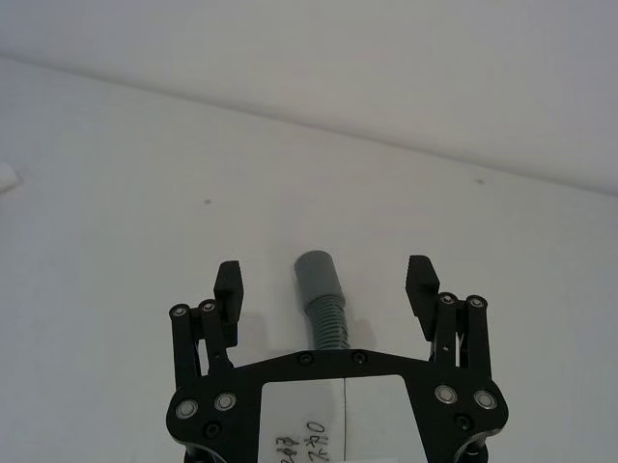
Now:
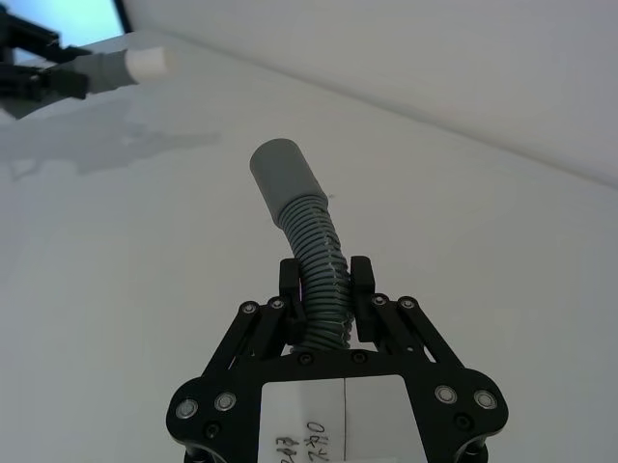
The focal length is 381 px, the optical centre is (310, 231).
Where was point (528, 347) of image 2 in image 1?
hidden
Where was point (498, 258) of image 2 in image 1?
[391, 236]
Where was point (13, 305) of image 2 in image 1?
out of view
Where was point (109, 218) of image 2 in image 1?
out of view
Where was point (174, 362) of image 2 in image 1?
[97, 401]
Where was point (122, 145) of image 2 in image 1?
out of view
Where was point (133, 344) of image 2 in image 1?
[36, 395]
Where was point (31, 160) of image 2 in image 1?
out of view
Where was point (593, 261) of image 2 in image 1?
[459, 228]
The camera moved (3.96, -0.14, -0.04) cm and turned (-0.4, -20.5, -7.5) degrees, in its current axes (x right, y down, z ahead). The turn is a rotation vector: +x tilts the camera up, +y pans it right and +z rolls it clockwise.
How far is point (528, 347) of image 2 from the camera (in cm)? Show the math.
Same point in image 1: hidden, so can't triangulate
Depth by eye ≈ 24.3 cm
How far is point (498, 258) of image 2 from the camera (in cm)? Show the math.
Same point in image 1: (391, 236)
Lens distortion: small
Without the rotation = (391, 236) rotated by (0.4, 20.5, 7.5) degrees = (551, 256)
Parallax in x = 551 − 498 = 53 px
Pixels from centre = 551 − 310 = 241 px
Depth = (focal length × move right − pixels from centre × move ahead) / parallax = (381 × 3.96 − 241 × (-0.04)) / 53 = (1508.76 − (-9.64)) / 53 = 1518.4 / 53 = 28.6 cm
